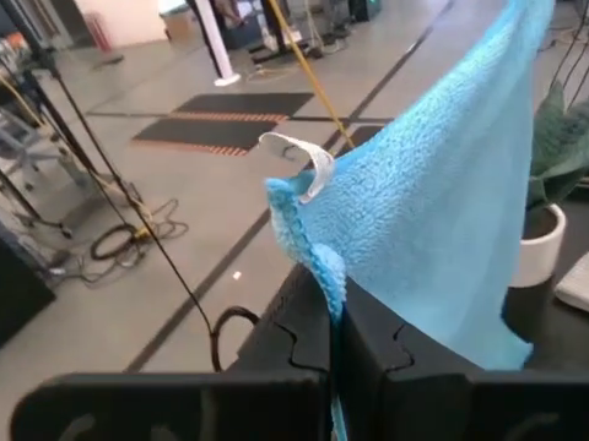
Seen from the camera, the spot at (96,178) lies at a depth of 260.9 cm.
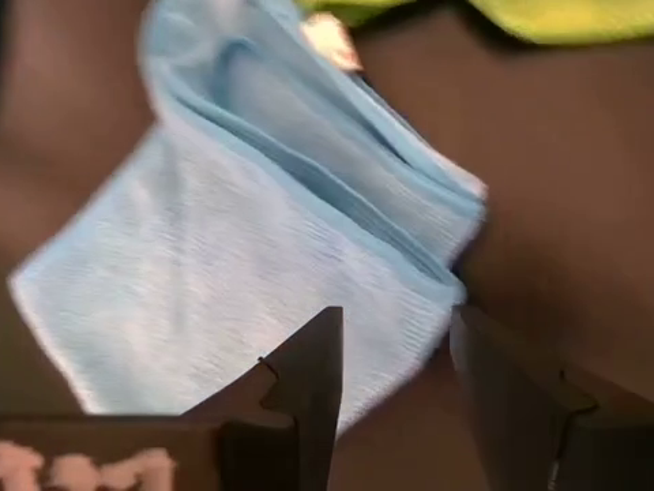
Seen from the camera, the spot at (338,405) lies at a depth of 9.2 cm.
